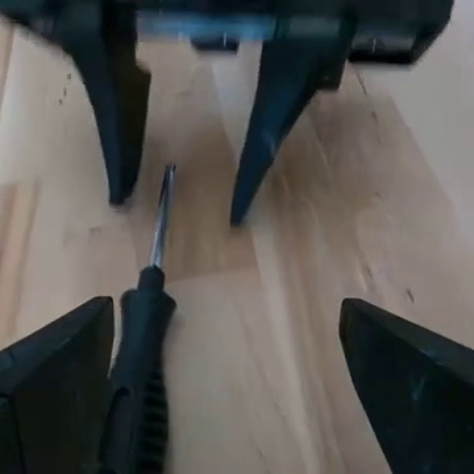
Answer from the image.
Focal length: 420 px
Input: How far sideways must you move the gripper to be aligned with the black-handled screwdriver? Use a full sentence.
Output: Laterally, the black-handled screwdriver lies away from the gripper tips by 2.7 centimetres left.
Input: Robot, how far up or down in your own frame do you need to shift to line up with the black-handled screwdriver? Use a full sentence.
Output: Relative to where the jaws point in the wrist view, the black-handled screwdriver is 5.0 centimetres down.
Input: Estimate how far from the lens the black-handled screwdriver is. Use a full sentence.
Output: Seen from the camera, the black-handled screwdriver lies at a depth of 13.5 centimetres.
